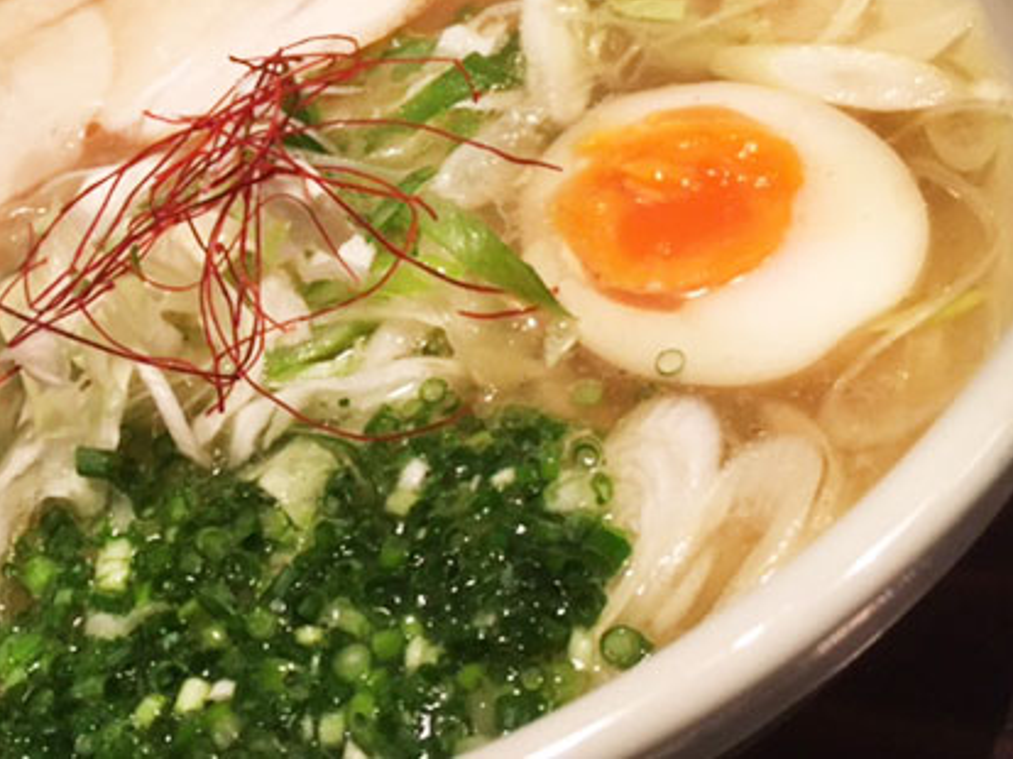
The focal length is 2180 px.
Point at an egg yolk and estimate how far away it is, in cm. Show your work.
Pixel: (676, 201)
Endpoints: (561, 236), (801, 165)
Apparent size = sqrt((801 - 561)^2 + (236 - 165)^2) = 250 px
Actual size: about 3.2 cm
Distance from the camera = focal length * actual size / apparent size = 2180 * 3.2 / 250 = 27.9 cm
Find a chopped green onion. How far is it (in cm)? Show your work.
Pixel: (483, 255)
Endpoints: (424, 219), (566, 314)
Apparent size = sqrt((566 - 424)^2 + (314 - 219)^2) = 171 px
Actual size: about 2.2 cm
Distance from the camera = focal length * actual size / apparent size = 2180 * 2.2 / 171 = 28.0 cm
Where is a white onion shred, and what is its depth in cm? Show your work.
Pixel: (701, 510)
Endpoints: (608, 625), (774, 437)
Apparent size = sqrt((774 - 608)^2 + (625 - 437)^2) = 251 px
Actual size: about 2.9 cm
Distance from the camera = focal length * actual size / apparent size = 2180 * 2.9 / 251 = 25.2 cm
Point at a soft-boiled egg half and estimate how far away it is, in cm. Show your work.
Pixel: (723, 231)
Endpoints: (522, 226), (923, 231)
Apparent size = sqrt((923 - 522)^2 + (231 - 226)^2) = 401 px
Actual size: about 5.1 cm
Distance from the camera = focal length * actual size / apparent size = 2180 * 5.1 / 401 = 27.7 cm
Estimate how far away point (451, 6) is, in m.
0.33
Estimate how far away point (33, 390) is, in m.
0.29
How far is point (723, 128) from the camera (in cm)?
28.4
